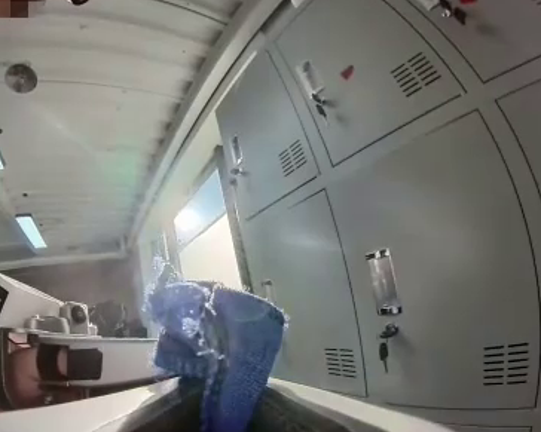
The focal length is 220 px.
<question>Please report the distance between the lens and the cloth. Use a full sentence.</question>
<answer>The photo places the cloth at a depth of 65 mm.</answer>
<question>whether the spot at pixel <345, 83> is farther from the viewer than the spot at pixel <259, 248>
Write 1 for yes and 0 for no.</question>
<answer>0</answer>
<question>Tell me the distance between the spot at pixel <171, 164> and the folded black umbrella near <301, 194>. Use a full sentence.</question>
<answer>I don't see the folded black umbrella anywhere in the frame.</answer>
<question>Of the two, the spot at pixel <189, 190> and the spot at pixel <268, 287>, which one is farther back? Use a full sentence.</question>
<answer>Looking at the spot at pixel <189, 190> and the spot at pixel <268, 287>, the one further back is the spot at pixel <189, 190>.</answer>
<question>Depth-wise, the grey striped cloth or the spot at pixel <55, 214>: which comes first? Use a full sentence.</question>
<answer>I can't see the grey striped cloth here.</answer>
